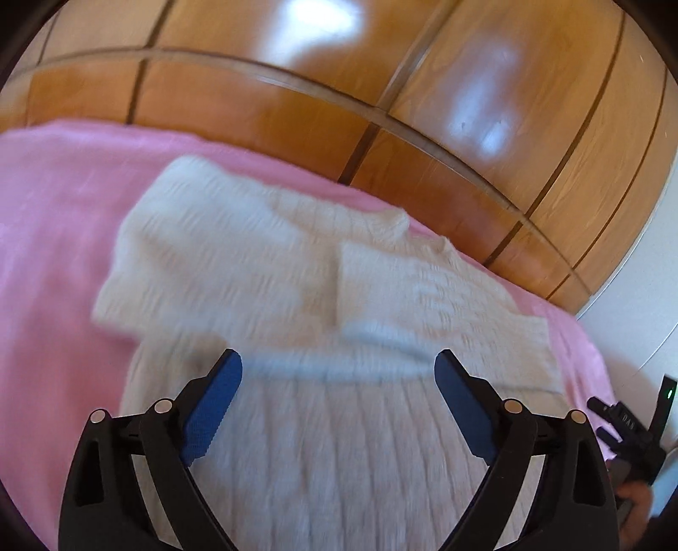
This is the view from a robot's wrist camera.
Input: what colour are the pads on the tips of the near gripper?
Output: The pads are dark blue.
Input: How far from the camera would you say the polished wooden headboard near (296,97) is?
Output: The polished wooden headboard near (296,97) sits about 28.7 centimeters away.
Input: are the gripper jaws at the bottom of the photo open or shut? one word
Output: Open
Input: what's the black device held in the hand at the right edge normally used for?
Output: It's a gripper, used for grasping and picking things up.
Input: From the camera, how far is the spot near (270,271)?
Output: 15.7 centimeters, roughly.
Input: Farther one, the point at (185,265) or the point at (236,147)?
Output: The point at (236,147), it's more distant.
